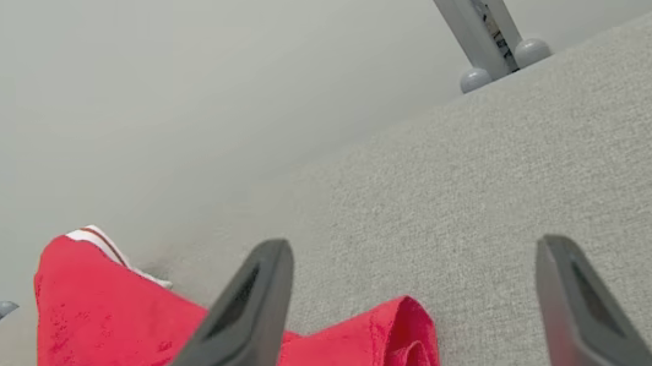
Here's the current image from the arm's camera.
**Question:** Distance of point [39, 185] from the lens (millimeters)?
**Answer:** I'd estimate 933 millimeters.

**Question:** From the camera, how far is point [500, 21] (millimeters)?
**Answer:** Roughly 660 millimeters from the viewpoint.

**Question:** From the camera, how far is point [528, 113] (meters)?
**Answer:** Roughly 0.350 meters from the viewpoint.

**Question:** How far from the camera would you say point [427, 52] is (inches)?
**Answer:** It's 27.3 inches away.

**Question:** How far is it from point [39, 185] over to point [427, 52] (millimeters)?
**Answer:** The distance is about 599 millimeters.

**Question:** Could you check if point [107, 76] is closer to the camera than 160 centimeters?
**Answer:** Yes

